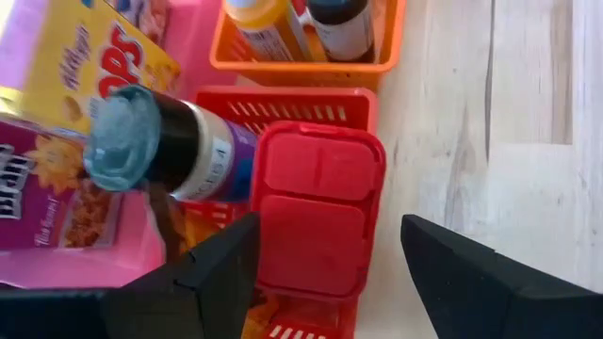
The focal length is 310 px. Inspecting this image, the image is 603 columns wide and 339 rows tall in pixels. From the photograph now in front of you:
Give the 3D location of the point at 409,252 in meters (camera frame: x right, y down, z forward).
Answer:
(0.034, 0.026, 0.099)

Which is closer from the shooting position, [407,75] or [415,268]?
[415,268]

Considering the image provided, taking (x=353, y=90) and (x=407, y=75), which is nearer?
(x=353, y=90)

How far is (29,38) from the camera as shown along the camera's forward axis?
134 mm

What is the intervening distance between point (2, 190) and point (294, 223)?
0.181m

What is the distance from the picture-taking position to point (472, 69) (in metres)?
0.203

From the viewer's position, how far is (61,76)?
14.5cm

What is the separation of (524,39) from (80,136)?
10.84 inches

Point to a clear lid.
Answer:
(124, 138)

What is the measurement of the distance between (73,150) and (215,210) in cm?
11.0

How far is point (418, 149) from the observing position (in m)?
0.203

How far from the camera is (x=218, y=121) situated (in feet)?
0.466

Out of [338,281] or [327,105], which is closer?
[338,281]

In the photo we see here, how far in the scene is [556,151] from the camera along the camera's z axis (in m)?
0.181

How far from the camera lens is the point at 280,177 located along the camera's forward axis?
0.369 ft

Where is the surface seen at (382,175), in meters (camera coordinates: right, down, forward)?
(0.028, 0.001, 0.110)

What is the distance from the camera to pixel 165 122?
11.5 cm

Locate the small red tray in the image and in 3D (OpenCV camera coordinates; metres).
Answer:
(320,108), at (0.009, -0.036, 0.174)

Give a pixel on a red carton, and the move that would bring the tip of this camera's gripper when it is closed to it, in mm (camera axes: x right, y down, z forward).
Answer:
(316, 221), offset (-6, -1, 2)

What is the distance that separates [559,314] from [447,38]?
209mm
